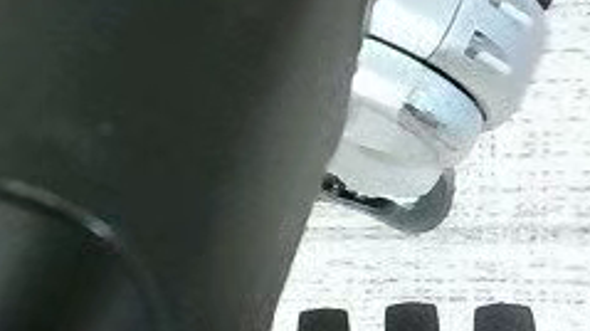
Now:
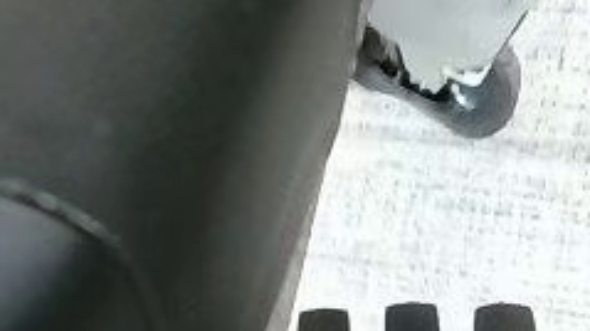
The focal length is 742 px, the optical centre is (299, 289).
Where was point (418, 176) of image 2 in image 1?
[370, 271]
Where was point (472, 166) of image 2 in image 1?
[422, 257]
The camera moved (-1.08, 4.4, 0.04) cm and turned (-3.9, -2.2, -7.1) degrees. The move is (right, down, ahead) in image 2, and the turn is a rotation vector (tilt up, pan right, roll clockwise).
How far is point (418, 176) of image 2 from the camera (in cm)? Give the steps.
Same point in image 1: (370, 271)
Lens distortion: small
Corrected for the turn = (370, 271) rotated by (3.9, 2.2, 7.1) degrees = (404, 231)
Shift in y = 231 − 176 = 55 px
Pixels from centre = 231 − 289 = -58 px
Depth = (focal length × move down − pixels from centre × move ahead) ÷ shift = (742 × 4.4 − (-58) × 0.04) ÷ 55 = (3264.8 − (-2.32)) ÷ 55 = 3267.12 ÷ 55 = 59.4 cm
